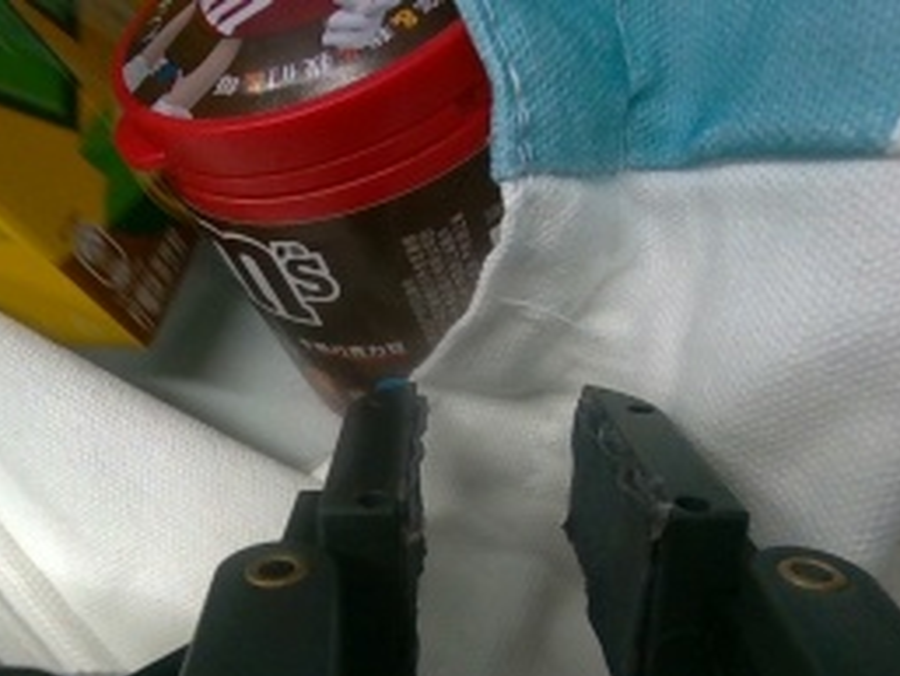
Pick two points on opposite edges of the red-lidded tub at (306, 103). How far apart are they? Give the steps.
Real size ≈ 4.4 cm
Opposite edges: (183, 203), (499, 203)
Apparent size = 499 − 183 = 316 px
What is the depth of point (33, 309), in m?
0.139
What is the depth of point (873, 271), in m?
0.087
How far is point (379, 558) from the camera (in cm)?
7.3
